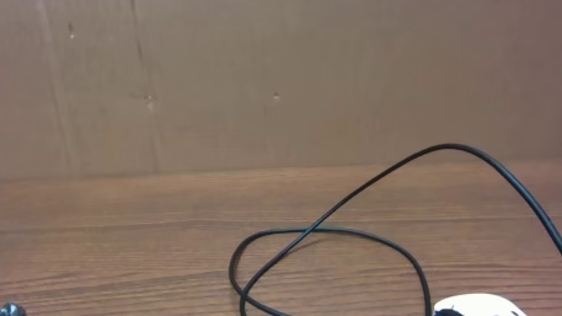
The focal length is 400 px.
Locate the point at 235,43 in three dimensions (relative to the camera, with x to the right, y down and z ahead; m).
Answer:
(-0.066, -0.162, 0.571)

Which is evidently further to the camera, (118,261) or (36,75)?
(36,75)

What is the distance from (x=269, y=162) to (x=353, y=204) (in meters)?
0.168

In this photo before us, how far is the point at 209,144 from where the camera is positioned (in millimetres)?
622

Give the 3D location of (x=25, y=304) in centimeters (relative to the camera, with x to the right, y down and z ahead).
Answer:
(-24.7, 14.1, 35.2)

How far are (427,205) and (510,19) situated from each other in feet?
0.922

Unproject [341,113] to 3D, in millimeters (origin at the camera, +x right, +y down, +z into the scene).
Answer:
(87, -65, 612)

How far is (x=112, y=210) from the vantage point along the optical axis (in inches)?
20.45

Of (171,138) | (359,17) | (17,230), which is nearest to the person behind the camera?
(17,230)

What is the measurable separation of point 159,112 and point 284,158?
0.207 m

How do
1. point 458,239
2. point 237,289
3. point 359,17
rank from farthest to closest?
point 359,17
point 458,239
point 237,289

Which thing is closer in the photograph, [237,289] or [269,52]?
[237,289]

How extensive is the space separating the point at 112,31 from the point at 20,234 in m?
0.306

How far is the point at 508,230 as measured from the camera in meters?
0.461

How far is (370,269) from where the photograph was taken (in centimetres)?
39.8

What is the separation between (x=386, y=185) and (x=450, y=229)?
0.398 ft

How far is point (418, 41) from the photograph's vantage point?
581mm

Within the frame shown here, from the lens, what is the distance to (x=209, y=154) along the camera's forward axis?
2.060 feet

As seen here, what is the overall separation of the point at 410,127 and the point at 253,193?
10.15 inches

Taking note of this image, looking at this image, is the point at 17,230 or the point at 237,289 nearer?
the point at 237,289

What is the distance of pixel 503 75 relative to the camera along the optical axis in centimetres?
60.3

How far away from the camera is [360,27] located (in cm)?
57.1

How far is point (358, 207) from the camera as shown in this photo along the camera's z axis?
51.3cm
